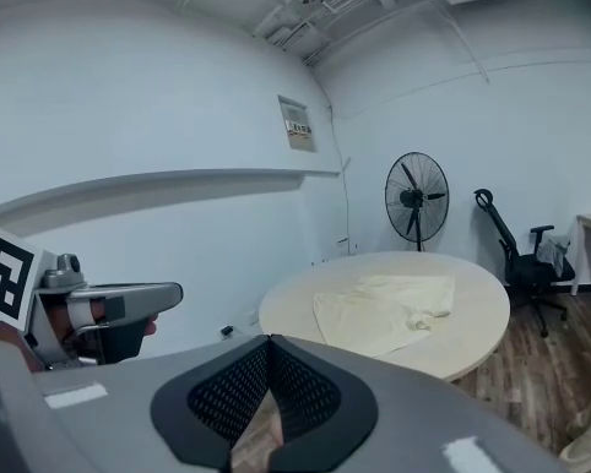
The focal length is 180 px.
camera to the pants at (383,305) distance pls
approximately 547 mm
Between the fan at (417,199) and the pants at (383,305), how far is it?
approximately 1317 mm
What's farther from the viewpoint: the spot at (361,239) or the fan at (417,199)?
the spot at (361,239)
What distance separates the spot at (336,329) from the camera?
approximately 488 mm
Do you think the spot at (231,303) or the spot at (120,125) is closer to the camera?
the spot at (120,125)
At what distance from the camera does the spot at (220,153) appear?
approximately 1040 mm
